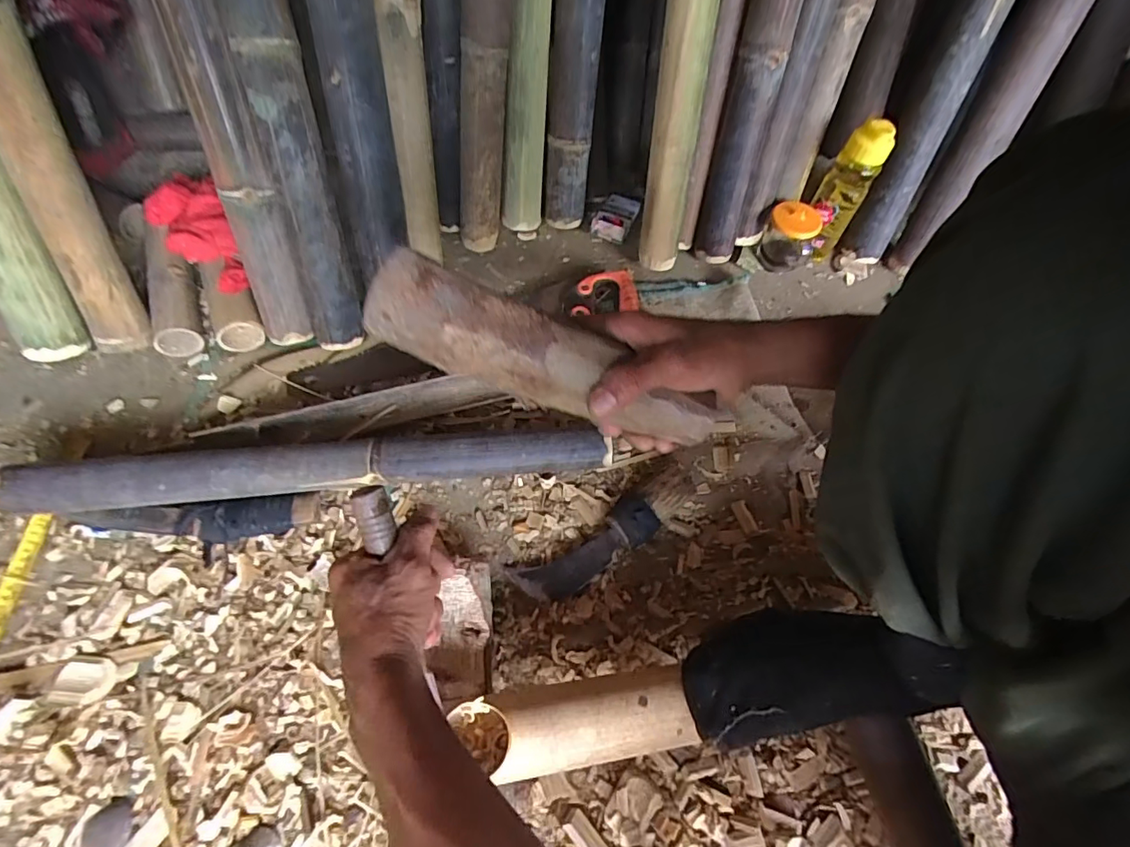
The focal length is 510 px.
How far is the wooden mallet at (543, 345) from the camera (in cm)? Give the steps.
Opposite edges: (370, 284), (710, 436)
True size ≈ 26.1 cm
Size in the image = √((710 − 370)² + (436 − 284)²) = 372 px
Depth = focal length × true size ÷ size in the image = 510 × 26.1 ÷ 372 = 35.8 cm
